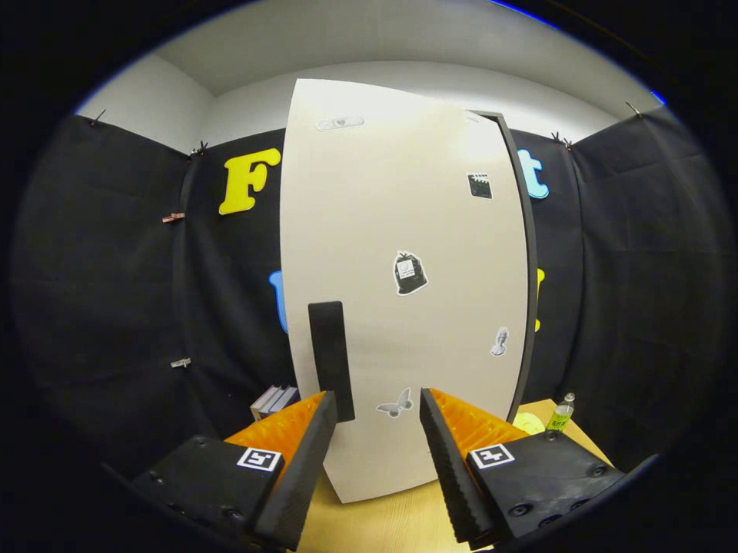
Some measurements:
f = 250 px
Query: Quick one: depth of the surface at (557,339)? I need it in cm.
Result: Looks like 85.2 cm.
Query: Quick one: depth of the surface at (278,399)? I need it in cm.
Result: Looks like 54.1 cm.
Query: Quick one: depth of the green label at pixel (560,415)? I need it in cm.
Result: Looks like 43.9 cm.
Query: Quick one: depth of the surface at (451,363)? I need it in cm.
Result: Looks like 29.4 cm.
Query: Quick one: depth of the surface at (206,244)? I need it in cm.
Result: Looks like 80.8 cm.
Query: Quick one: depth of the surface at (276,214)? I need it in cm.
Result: Looks like 79.8 cm.
